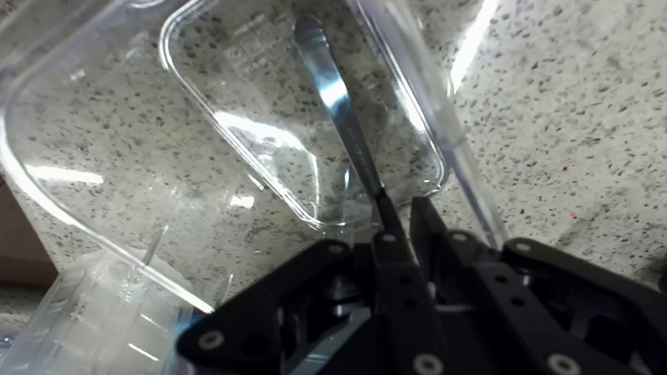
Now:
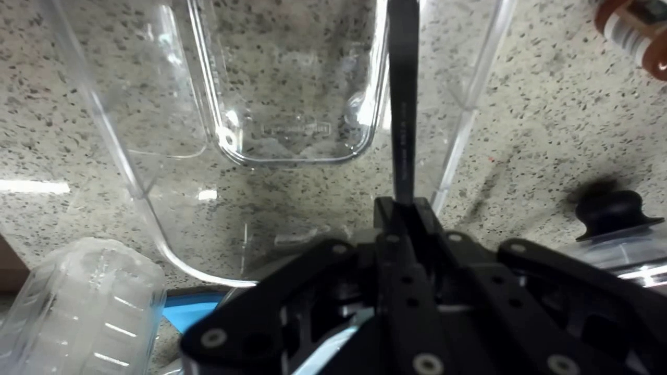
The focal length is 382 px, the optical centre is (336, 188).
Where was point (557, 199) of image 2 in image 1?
[637, 266]
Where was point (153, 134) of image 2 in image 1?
[210, 147]
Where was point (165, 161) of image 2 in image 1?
[215, 177]
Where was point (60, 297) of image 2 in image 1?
[89, 304]
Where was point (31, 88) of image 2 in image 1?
[96, 90]
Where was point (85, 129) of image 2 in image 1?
[141, 135]
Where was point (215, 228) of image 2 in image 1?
[254, 251]
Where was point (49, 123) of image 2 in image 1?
[106, 125]
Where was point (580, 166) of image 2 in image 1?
out of view
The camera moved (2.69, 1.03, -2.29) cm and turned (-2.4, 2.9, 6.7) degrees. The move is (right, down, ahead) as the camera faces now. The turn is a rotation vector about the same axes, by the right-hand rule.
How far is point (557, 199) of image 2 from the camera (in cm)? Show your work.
In image 1: (637, 266)
Lens distortion: small
Without the rotation = (637, 266) rotated by (2.4, -2.9, -6.7) degrees = (611, 214)
Shift in x = 611 - 557 = 54 px
Pixels from centre = 611 - 336 = 275 px
Depth = (focal length * move right - pixels from centre * move ahead) / shift = (382 * 2.69 - 275 * (-2.29)) / 54 = (1027.58 - (-629.75)) / 54 = 1657.33 / 54 = 30.7 cm
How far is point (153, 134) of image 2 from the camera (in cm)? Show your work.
In image 1: (210, 147)
Lens distortion: small
Without the rotation = (210, 147) rotated by (2.4, -2.9, -6.7) degrees = (183, 146)
Shift in x = 183 - 153 = 30 px
Pixels from centre = 183 - 336 = -153 px
Depth = (focal length * move right - pixels from centre * move ahead) / shift = (382 * 2.69 - (-153) * (-2.29)) / 30 = (1027.58 - 350.37) / 30 = 677.21 / 30 = 22.6 cm
